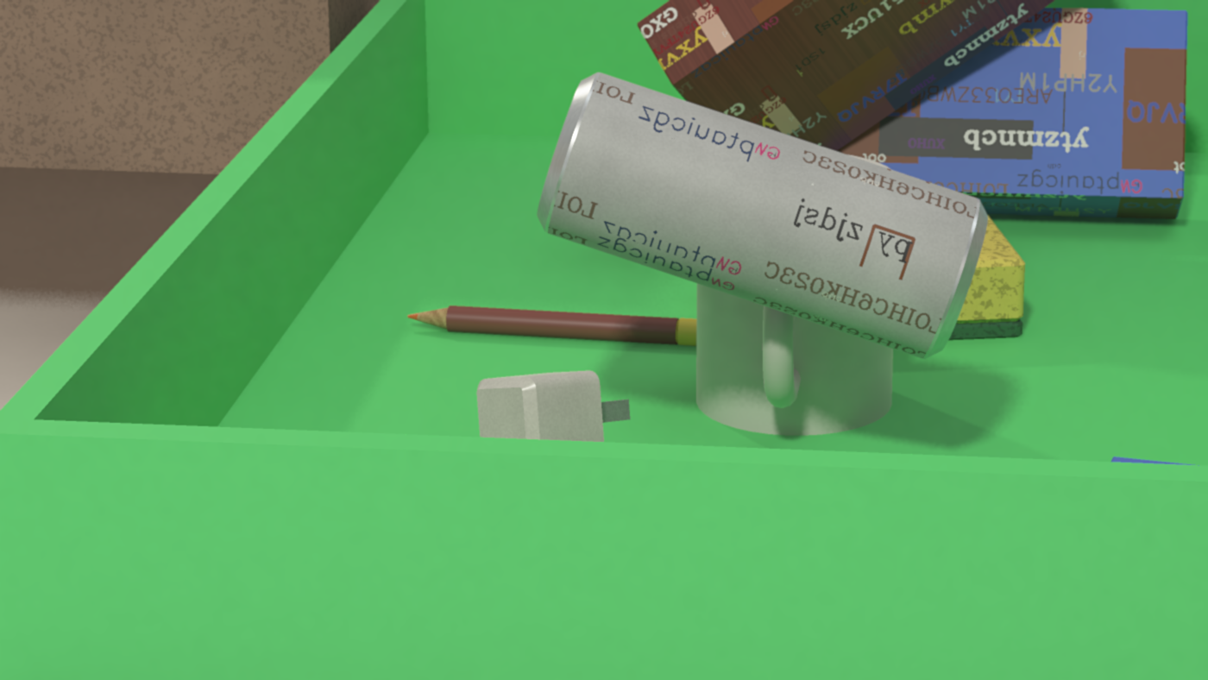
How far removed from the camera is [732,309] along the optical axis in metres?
1.001

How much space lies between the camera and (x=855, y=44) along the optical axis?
1.179 meters

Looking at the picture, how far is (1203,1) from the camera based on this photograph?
51.88 inches

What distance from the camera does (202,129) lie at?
4.348 ft

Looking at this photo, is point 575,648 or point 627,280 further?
point 627,280

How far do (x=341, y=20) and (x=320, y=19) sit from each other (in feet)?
0.078

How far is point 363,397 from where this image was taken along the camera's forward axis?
41.15 inches

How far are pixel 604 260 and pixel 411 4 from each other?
7.88 inches

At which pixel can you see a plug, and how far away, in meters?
[546,407], 0.883 meters

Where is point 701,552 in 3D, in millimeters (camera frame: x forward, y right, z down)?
(794, 26, 57)

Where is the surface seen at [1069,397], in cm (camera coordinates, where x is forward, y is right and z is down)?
(103.9, 16.2, 2.0)

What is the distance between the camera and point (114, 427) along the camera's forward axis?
0.814 m

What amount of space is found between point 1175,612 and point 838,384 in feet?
0.783

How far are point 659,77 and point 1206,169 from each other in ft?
0.817

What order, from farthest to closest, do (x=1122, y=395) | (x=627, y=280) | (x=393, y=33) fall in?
(x=393, y=33) > (x=627, y=280) > (x=1122, y=395)

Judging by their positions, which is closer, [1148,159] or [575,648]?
[575,648]

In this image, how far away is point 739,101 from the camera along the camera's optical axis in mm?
1177

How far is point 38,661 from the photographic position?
83.1 centimetres
